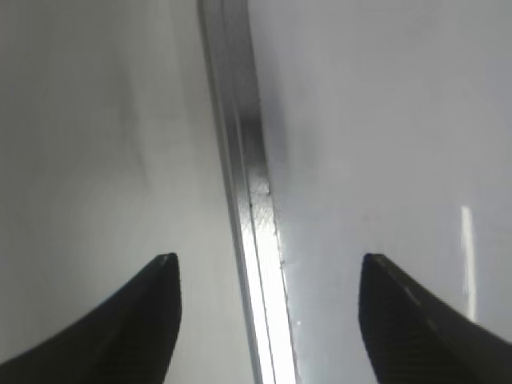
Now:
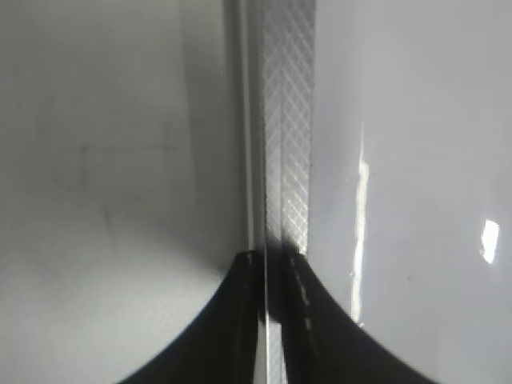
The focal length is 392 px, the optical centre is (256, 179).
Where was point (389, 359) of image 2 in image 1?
on the gripper
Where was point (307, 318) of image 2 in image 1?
on the gripper
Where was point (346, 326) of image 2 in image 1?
on the gripper
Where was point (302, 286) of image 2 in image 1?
on the gripper
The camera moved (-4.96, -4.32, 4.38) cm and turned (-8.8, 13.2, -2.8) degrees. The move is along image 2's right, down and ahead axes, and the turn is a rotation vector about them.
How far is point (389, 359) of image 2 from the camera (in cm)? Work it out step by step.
Same point in image 1: it moves with the camera, so can't triangulate
Estimated depth ≈ 6.8 cm
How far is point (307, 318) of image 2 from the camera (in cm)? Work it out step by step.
Same point in image 1: it moves with the camera, so can't triangulate
Estimated depth ≈ 8.2 cm
